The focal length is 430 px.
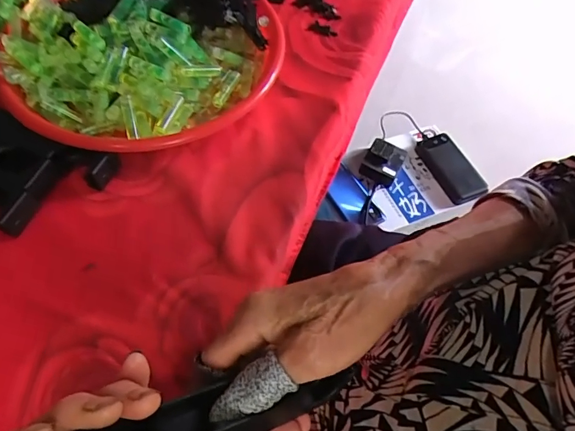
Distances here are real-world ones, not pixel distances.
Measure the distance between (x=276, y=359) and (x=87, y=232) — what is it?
0.194 metres

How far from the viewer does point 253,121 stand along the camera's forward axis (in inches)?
14.97

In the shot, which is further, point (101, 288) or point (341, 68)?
point (341, 68)

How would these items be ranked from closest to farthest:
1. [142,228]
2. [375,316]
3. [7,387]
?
1. [375,316]
2. [7,387]
3. [142,228]

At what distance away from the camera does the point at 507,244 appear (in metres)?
0.293

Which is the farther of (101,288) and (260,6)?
(260,6)

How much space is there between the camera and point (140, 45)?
1.224 ft

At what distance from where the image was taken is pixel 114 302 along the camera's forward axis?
30.3 cm

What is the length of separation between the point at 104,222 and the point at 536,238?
31.1cm

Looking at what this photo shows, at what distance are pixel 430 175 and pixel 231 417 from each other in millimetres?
759

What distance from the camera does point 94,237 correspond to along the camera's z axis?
1.070ft

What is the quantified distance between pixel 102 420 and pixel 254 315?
0.084 m

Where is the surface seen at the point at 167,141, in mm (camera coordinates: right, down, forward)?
(-94, -58, 341)

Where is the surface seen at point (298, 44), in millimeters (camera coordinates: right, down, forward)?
(11, -172, 439)

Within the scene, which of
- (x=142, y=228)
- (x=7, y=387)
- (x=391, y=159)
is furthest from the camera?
(x=391, y=159)

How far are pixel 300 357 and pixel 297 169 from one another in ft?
0.606

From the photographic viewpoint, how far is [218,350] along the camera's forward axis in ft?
0.763

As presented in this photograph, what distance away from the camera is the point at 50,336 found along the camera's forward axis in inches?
11.29

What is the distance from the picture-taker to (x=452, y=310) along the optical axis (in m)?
0.285

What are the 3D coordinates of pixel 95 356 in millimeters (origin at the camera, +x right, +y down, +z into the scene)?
(-125, 92, 282)

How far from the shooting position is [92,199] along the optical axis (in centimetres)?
34.3

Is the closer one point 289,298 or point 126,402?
point 126,402

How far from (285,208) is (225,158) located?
68 mm
